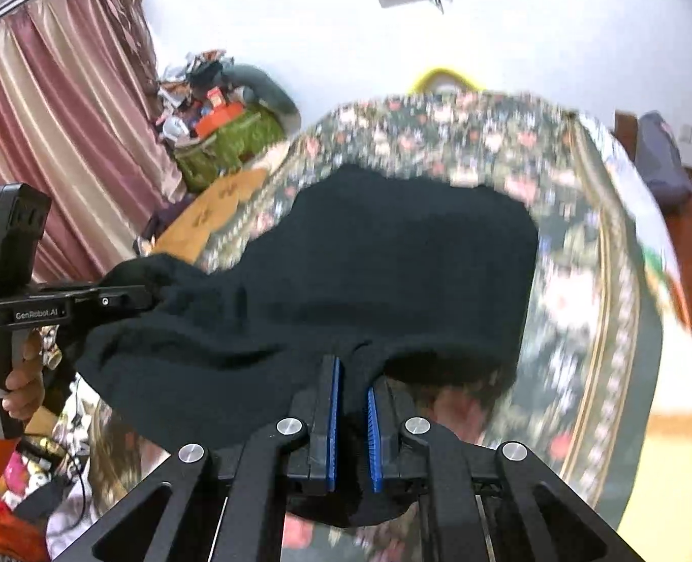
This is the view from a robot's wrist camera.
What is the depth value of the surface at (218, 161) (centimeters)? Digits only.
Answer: 152.4
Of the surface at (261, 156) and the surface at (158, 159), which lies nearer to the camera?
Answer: surface at (261, 156)
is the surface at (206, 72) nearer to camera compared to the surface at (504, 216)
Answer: no
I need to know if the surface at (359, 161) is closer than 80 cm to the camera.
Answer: yes
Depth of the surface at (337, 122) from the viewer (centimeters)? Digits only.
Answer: 73.6
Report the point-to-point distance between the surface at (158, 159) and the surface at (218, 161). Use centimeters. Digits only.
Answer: 49.0
